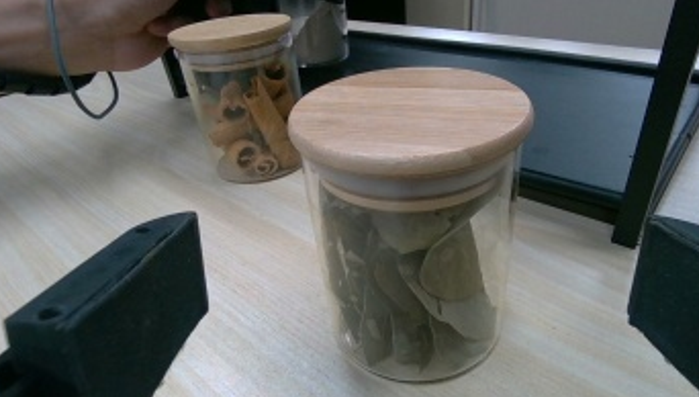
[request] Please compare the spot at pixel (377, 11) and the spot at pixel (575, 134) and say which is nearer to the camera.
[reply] spot at pixel (575, 134)
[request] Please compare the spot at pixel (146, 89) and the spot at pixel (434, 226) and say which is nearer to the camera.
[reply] spot at pixel (434, 226)
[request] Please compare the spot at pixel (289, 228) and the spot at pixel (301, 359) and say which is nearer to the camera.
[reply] spot at pixel (301, 359)
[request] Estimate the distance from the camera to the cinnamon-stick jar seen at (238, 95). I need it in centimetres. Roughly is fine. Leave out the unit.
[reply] 24
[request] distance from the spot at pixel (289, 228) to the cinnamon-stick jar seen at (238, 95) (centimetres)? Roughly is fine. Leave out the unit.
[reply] 8
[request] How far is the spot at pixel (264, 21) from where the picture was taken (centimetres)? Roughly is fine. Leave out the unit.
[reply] 24
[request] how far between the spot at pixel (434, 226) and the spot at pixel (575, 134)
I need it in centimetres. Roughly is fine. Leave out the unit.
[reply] 19
